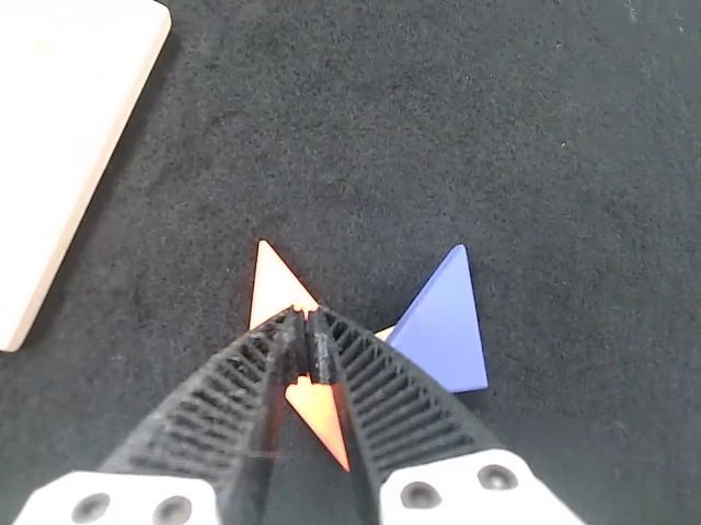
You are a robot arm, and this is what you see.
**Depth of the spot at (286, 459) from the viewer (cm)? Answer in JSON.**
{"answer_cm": 15.4}

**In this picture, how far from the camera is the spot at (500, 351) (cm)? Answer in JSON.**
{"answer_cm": 17.9}

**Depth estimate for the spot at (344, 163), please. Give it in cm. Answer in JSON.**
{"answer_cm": 18.3}

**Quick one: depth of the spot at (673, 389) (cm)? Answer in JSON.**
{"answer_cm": 19.1}

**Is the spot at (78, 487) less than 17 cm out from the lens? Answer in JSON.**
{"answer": true}

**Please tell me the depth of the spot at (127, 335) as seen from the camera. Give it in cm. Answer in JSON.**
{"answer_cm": 15.3}

